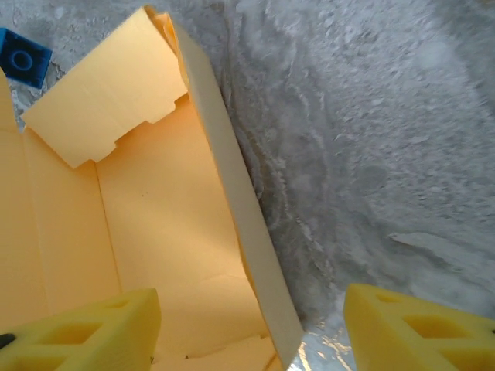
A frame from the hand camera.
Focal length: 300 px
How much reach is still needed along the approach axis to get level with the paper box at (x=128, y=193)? About 9.3 centimeters along the axis.
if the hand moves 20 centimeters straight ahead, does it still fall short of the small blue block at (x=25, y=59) No.
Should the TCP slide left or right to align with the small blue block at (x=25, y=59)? Left, that's it.
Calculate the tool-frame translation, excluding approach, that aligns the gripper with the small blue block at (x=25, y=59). Go 16.6 centimeters to the left and 6.2 centimeters up.
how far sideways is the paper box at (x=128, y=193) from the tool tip 7.3 centimeters to the left, approximately.
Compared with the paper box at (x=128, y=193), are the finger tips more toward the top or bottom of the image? The finger tips are nearer the bottom of the image than the paper box at (x=128, y=193).
